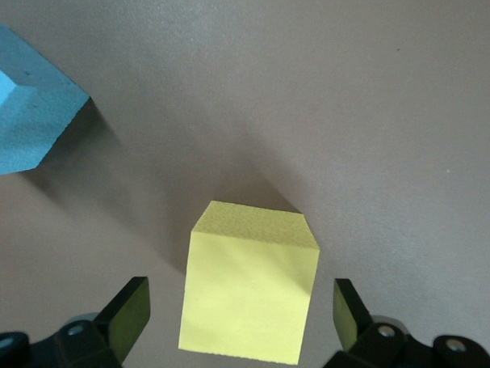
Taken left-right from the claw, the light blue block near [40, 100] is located 99 millimeters left.
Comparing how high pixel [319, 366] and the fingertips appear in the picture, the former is lower.
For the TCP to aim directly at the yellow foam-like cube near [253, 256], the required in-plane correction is 7 millimeters right and 27 millimeters up.
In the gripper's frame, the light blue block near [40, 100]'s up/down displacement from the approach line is 101 millimeters up.
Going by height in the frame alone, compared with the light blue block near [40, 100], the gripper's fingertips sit lower.
